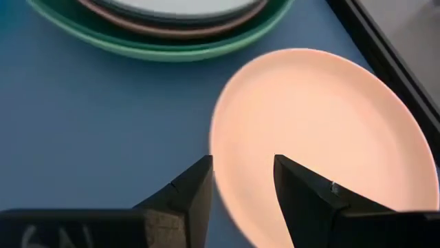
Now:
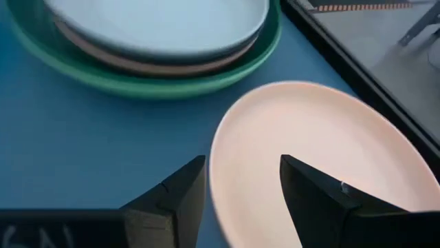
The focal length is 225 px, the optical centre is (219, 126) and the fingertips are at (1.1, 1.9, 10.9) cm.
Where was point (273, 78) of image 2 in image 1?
[282, 43]
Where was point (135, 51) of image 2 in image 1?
[141, 13]
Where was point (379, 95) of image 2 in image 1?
[392, 67]
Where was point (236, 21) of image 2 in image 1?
out of view
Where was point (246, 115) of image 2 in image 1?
[249, 84]
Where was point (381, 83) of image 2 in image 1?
[398, 54]
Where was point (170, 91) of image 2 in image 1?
[175, 56]
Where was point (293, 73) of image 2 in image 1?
[304, 38]
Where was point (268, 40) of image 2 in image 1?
[280, 1]
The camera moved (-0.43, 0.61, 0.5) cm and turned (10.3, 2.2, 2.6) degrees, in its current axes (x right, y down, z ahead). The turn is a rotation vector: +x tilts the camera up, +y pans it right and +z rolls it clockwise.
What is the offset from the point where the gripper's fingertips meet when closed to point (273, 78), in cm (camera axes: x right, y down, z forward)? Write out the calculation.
In image 1: (282, 43)
Lens distortion: small
Without the rotation = (282, 43) rotated by (-10.3, -2.2, -2.6) degrees = (267, 85)
Parallax in y = 85 - 78 = 7 px, too small to triangulate
Estimated depth: about 24.6 cm
Right of the camera = (x - centre x) * depth / focal length = (273 - 219) * 24.6 / 225 = 5.9 cm
Down from the camera = (y - centre y) * depth / focal length = (78 - 126) * 24.6 / 225 = -5.2 cm
From the fingertips = (right, down, depth) - fingertips = (5.9, -5.2, 24.6) - (1.1, 1.9, 10.9) = (4.8, -7.1, 13.7) cm
Between the fingers? no
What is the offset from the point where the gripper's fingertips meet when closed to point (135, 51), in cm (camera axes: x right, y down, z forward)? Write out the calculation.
In image 1: (141, 13)
Lens distortion: small
Without the rotation = (141, 13) rotated by (-10.3, -2.2, -2.6) degrees = (133, 62)
Parallax in y = 62 - 51 = 11 px
Pixels from centre = 62 - 126 = -64 px
Depth = (focal length * move down - pixels from centre * move ahead) / parallax = (225 * 0.61 - (-64) * 0.5) / 11 = (137.25 - (-32)) / 11 = 169.25 / 11 = 15.4 cm
Right of the camera: about -5.9 cm
Down from the camera: about -5.1 cm
From the fingertips = (right, down, depth) - fingertips = (-5.9, -5.1, 15.4) - (1.1, 1.9, 10.9) = (-7.0, -7.0, 4.5) cm
Between the fingers? no
